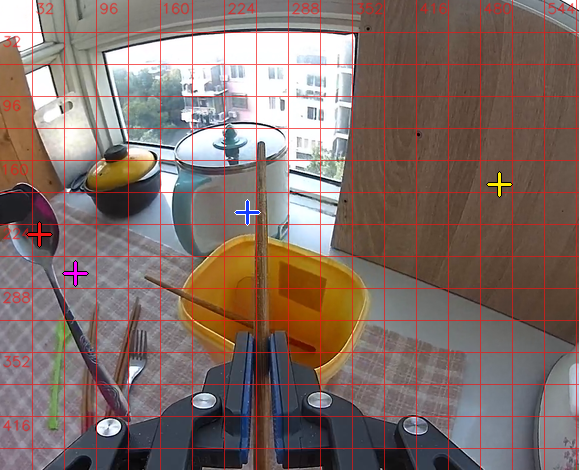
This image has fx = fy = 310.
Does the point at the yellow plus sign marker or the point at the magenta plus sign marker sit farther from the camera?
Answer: Probably the point at the magenta plus sign marker.
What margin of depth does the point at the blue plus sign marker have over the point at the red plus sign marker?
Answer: by 11.3 inches
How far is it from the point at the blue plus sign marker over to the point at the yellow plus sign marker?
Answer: 13.5 inches
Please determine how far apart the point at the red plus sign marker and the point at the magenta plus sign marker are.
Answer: Approximately 14.4 inches.
